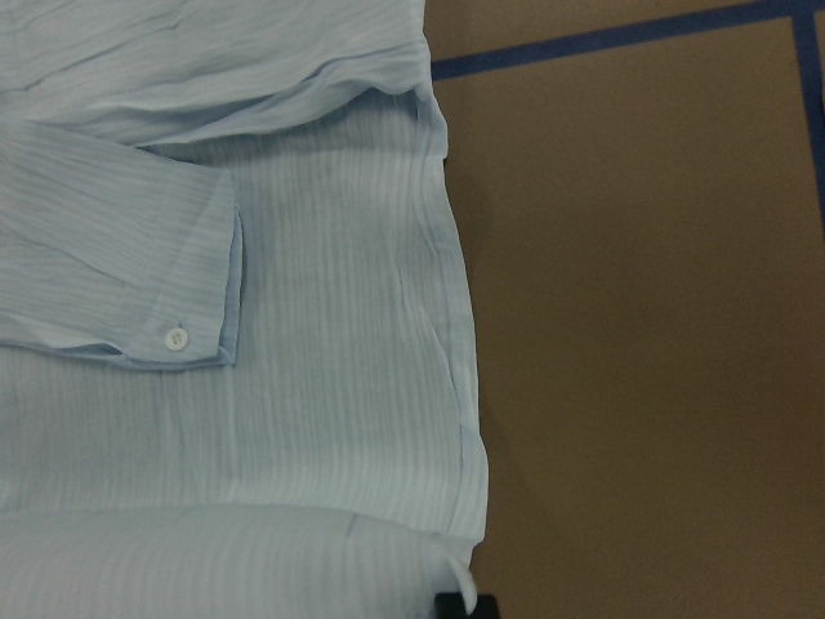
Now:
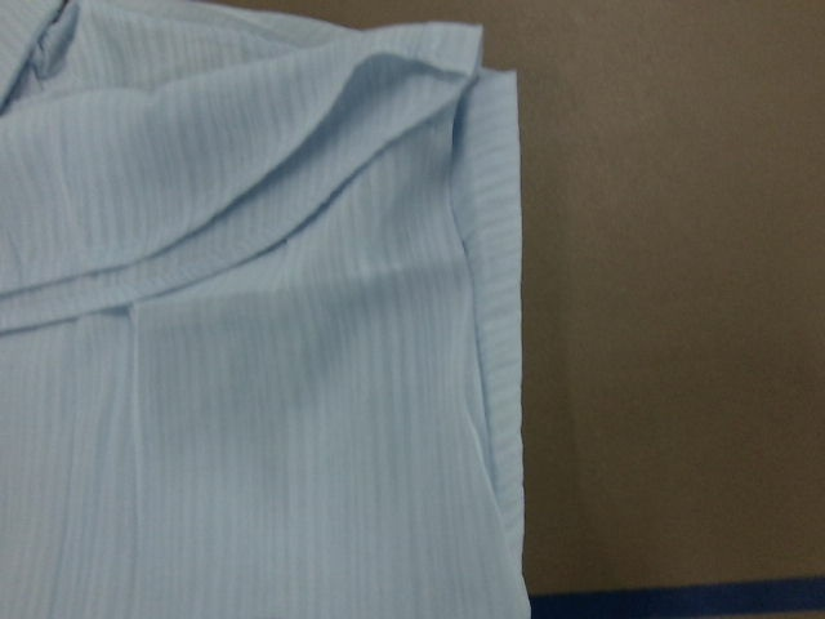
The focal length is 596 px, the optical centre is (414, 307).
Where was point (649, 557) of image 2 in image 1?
[504, 26]
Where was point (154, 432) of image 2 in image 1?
out of view
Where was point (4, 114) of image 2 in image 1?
out of view
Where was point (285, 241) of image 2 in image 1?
out of view
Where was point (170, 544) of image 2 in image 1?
[199, 52]
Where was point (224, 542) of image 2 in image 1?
[236, 45]
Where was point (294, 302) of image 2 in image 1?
out of view
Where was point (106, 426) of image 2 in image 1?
out of view
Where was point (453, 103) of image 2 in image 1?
out of view
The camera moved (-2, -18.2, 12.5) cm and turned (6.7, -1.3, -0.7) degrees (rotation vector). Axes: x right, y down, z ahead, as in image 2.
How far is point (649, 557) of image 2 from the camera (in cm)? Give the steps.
Match in image 1: (504, 26)
Lens distortion: small
Corrected for the turn = (504, 26) rotated by (-6.7, 1.3, 0.7) degrees = (516, 107)
Shift in y = 107 - 557 = -450 px
Pixels from centre = 107 - 307 = -200 px
Depth = (focal length * move down - pixels from centre * move ahead) / shift = (596 * (-18.2) - (-200) * 12.5) / (-450) = (-10847.2 - (-2500)) / (-450) = -8347.2 / (-450) = 18.5 cm
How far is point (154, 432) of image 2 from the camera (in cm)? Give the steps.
Match in image 1: out of view, so can't triangulate
Depth by eye ≈ 21.7 cm
